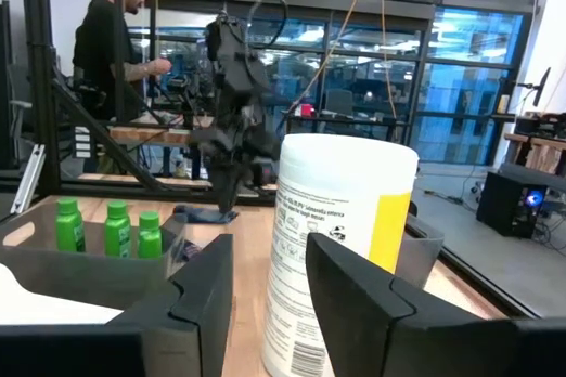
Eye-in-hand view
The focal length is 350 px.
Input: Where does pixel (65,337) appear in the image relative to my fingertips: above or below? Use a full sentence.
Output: Pixel (65,337) appears below the fingertips in the image.
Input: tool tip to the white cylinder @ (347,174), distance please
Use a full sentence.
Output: The gap between the jaw tips and the white cylinder @ (347,174) is about 0.150 meters.
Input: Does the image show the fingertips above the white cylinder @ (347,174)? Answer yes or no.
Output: No.
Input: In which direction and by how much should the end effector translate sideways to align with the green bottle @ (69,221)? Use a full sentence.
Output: Lining my fingers up with the green bottle @ (69,221) takes a sideways move of 0.221 meters left.
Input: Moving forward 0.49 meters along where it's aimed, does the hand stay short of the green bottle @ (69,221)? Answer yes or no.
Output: No.
